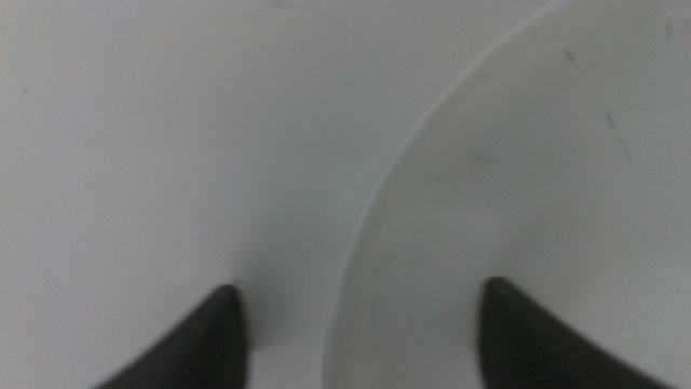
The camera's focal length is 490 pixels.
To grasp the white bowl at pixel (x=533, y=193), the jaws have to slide right.
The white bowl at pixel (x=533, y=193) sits 0.127 m from the camera.
